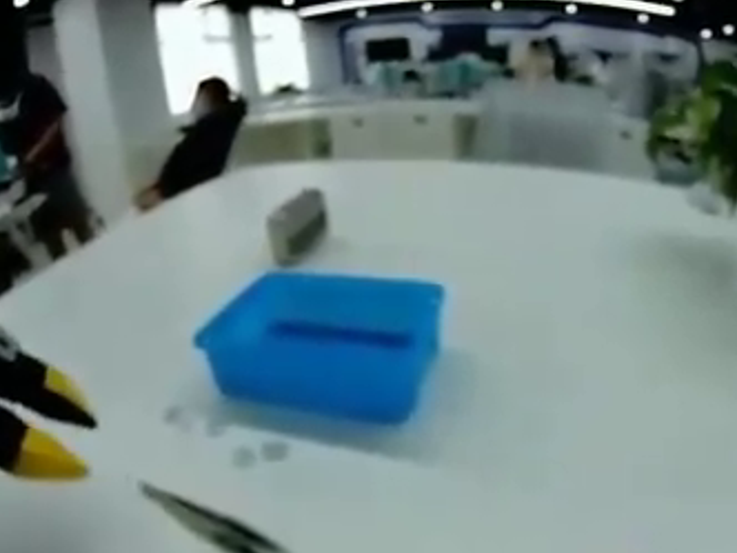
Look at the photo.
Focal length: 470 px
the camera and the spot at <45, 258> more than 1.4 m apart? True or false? true
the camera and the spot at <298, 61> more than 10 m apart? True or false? false
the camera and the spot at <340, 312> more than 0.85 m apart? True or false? false
